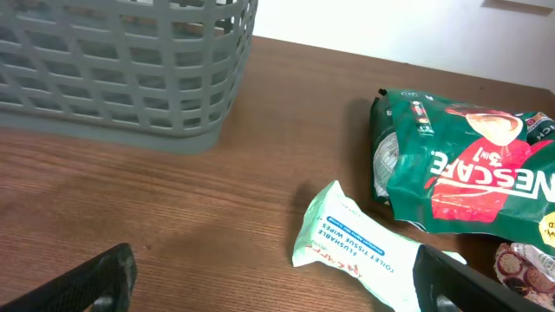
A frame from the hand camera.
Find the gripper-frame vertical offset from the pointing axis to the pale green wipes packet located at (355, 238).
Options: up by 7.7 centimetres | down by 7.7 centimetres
down by 7.7 centimetres
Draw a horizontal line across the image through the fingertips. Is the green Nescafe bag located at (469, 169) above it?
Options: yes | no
yes
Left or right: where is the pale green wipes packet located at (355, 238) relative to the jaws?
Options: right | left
right
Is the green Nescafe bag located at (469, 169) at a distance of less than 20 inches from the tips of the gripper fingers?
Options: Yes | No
Yes
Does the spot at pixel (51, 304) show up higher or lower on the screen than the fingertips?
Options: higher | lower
lower
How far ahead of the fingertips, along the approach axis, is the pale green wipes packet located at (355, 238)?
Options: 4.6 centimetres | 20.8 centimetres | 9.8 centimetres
9.8 centimetres
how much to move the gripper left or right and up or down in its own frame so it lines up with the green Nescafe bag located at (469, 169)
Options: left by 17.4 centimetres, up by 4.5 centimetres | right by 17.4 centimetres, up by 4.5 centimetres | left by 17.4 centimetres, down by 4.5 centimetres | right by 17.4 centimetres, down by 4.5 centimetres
right by 17.4 centimetres, down by 4.5 centimetres
